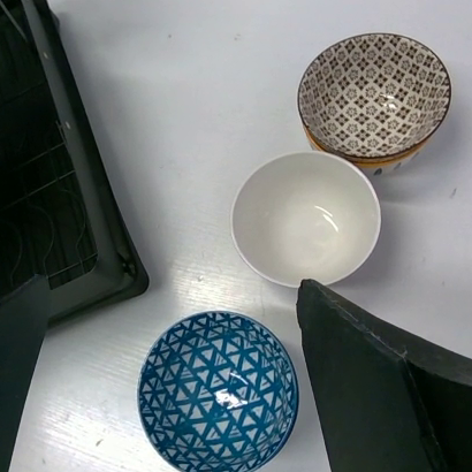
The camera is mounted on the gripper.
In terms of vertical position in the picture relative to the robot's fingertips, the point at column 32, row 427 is further down.
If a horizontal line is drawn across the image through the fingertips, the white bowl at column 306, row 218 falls above it.
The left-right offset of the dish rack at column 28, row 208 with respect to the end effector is 16.5 cm to the left.
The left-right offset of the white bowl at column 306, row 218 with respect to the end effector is 11.3 cm to the right.
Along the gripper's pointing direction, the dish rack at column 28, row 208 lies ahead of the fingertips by 24.5 cm.
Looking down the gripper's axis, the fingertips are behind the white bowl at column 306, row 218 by 19.1 cm.
